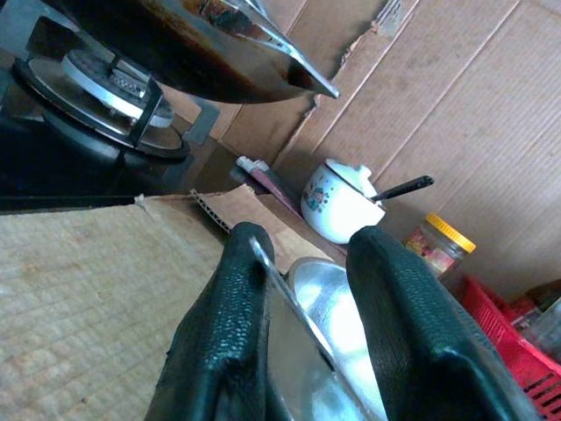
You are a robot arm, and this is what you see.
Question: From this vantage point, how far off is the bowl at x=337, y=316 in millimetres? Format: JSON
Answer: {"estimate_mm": 200}

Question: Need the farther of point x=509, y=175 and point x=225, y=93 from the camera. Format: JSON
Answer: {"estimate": "point x=509, y=175"}

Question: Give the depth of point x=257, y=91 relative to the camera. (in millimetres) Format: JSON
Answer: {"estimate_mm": 312}

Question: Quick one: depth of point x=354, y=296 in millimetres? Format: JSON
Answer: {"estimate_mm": 98}

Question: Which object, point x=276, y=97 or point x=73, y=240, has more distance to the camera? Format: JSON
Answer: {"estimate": "point x=276, y=97"}

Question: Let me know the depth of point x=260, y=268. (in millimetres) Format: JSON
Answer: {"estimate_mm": 79}

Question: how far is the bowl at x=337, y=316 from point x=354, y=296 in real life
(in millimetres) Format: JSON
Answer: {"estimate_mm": 109}

